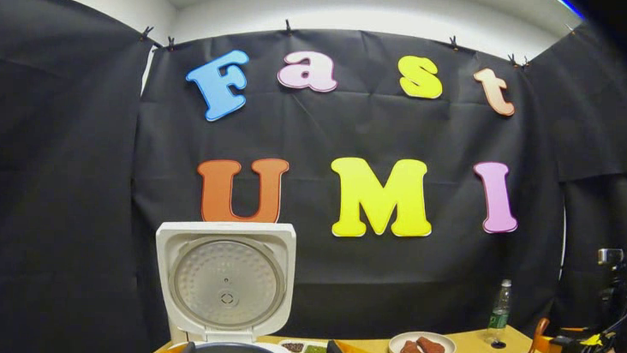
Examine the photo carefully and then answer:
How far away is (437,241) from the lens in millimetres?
798

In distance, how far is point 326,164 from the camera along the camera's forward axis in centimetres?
87.2

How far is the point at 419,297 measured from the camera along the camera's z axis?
76.1 cm

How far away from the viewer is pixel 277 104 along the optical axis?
0.916m

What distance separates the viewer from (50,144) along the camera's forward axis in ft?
1.692

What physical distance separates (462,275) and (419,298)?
17.5cm

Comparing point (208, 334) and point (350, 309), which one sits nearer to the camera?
point (208, 334)

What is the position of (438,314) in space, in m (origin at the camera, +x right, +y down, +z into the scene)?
(0.447, 0.493, 0.748)

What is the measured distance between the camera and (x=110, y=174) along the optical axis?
0.713 metres

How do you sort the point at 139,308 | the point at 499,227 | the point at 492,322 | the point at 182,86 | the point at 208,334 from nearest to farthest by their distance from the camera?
the point at 208,334, the point at 492,322, the point at 139,308, the point at 499,227, the point at 182,86

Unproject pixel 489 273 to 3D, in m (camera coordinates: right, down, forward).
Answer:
(0.644, 0.341, 0.767)

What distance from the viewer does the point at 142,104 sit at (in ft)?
2.922

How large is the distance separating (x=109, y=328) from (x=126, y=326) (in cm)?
7.0

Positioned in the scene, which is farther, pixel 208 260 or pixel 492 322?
pixel 492 322

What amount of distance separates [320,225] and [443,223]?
1.333 feet

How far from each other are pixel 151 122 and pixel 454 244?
116.1 centimetres

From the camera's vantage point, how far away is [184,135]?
35.08 inches

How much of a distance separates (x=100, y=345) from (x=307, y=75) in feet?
4.192

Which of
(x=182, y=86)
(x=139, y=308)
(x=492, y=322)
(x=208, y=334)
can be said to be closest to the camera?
(x=208, y=334)

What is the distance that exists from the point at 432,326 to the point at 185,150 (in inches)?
43.51

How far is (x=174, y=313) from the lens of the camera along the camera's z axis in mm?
354

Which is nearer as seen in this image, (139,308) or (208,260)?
(208,260)

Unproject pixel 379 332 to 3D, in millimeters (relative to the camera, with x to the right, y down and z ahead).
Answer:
(237, 559, 738)
